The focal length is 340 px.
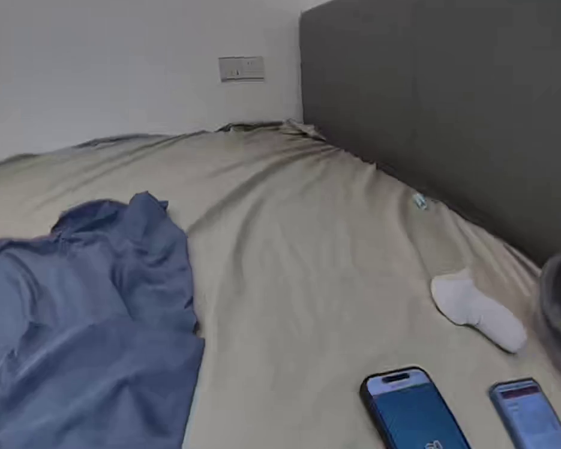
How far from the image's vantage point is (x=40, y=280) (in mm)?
355

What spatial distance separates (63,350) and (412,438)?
0.31 meters

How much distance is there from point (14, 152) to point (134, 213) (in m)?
1.09

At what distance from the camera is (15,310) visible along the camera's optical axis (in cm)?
29.9

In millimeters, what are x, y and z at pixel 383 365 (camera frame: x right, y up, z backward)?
(101, -121, -296)

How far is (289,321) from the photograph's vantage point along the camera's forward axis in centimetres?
33.8

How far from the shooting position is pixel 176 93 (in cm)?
129.4

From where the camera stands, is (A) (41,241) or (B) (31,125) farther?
(B) (31,125)

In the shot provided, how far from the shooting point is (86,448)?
0.17 metres

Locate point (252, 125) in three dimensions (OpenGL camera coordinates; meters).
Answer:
(-0.098, 0.418, -1.430)

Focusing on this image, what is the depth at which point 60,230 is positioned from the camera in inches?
17.32

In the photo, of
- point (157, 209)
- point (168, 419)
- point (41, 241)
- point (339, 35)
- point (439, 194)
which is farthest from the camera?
point (339, 35)

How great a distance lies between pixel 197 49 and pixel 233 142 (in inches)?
18.26

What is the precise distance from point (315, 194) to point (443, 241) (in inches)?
10.13

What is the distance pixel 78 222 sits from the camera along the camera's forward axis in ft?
1.51

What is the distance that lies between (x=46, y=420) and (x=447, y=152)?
80.5 cm

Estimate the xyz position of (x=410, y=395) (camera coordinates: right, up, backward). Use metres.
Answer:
(0.118, -0.131, -0.257)

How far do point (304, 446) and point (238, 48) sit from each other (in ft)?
4.61

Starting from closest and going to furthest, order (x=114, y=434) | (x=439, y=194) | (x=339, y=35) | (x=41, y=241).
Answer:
1. (x=114, y=434)
2. (x=41, y=241)
3. (x=439, y=194)
4. (x=339, y=35)

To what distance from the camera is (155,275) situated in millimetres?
378

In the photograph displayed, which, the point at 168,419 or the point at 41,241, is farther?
the point at 41,241

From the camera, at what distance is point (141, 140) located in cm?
120.7

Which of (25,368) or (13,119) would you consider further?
(13,119)
